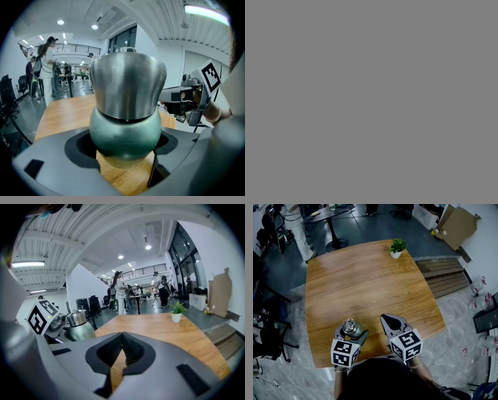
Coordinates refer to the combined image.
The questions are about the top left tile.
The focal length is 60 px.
camera depth of pixel column 88, row 116 ... 237 mm
